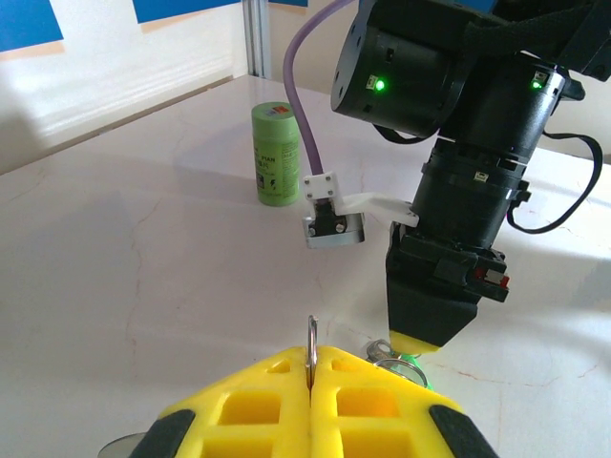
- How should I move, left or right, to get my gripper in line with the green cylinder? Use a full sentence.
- Compared with the jaws, the green cylinder is off to the left.
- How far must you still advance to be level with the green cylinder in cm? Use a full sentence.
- Along where the gripper points, the separation between its tips and the green cylinder is 31.3 cm.
